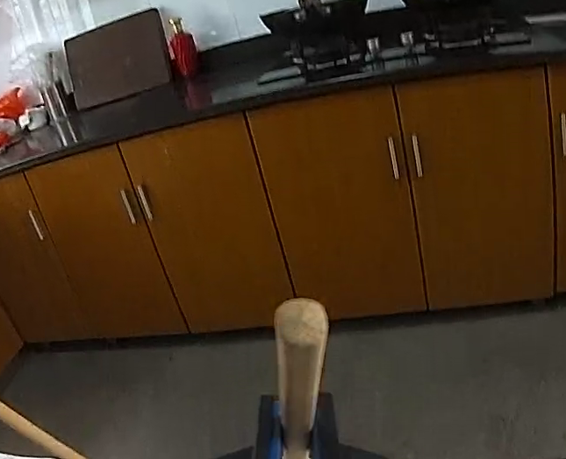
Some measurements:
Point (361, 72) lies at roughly 1.27 meters from the camera.
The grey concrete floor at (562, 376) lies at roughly 1.21 meters from the camera.
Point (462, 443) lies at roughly 1.13 meters from the camera.
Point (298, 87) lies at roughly 1.30 meters from the camera.
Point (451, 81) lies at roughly 1.21 meters from the camera.
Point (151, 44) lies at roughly 1.83 meters from the camera.
